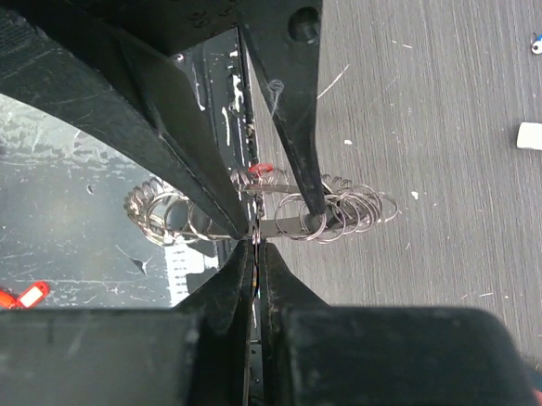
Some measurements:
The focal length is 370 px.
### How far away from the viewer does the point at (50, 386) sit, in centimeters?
Looks like 3.0 centimeters.

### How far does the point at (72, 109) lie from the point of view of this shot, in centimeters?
8.7 centimeters, roughly.

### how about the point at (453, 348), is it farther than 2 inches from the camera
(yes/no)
no

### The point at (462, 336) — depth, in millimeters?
The depth is 34 millimeters.

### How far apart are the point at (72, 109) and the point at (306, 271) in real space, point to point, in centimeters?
It comes to 41.3 centimeters.

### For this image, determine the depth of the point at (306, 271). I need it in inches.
Roughly 18.6 inches.

